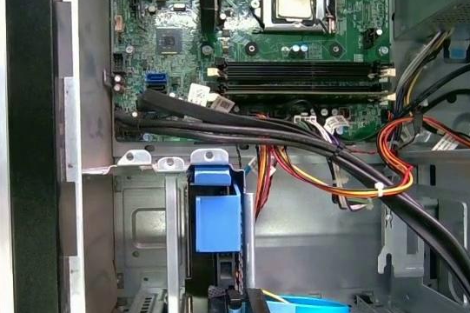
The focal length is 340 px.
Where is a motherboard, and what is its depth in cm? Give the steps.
Location: (179, 42)
Endpoints: (112, 46), (390, 46)
Apparent size = 390 − 112 = 278 px
Real size ≈ 24.7 cm
Depth = focal length × real size ÷ apparent size = 340 × 24.7 ÷ 278 = 30.2 cm
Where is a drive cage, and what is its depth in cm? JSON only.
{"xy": [218, 223], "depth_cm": 16.0}
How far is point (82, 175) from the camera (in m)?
0.154
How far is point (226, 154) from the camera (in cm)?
15.8
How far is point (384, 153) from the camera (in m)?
0.270
